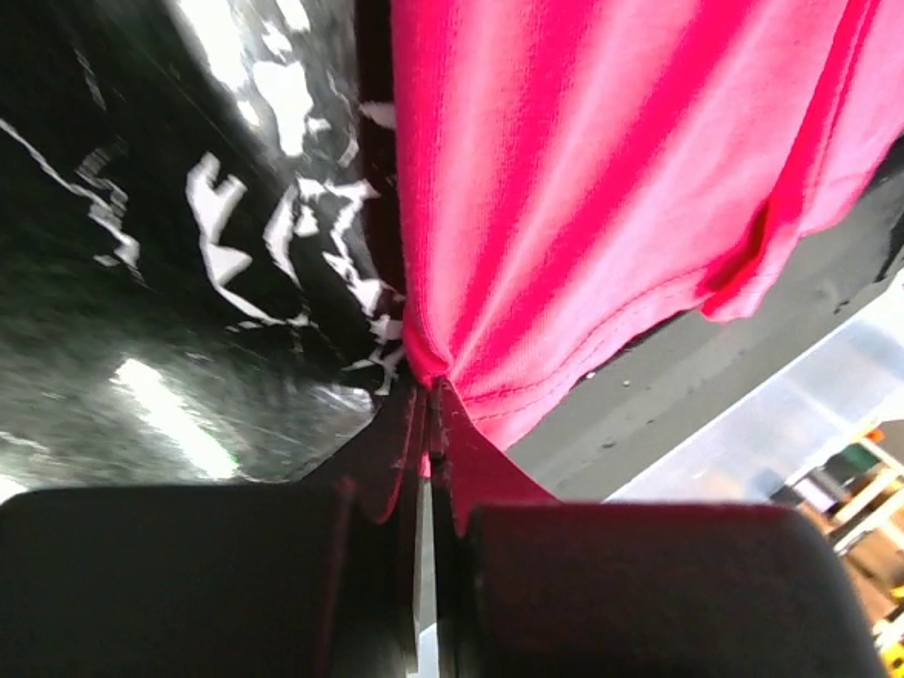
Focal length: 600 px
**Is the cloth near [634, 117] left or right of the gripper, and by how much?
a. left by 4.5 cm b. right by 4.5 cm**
b.

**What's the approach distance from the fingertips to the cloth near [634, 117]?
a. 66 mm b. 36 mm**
b.

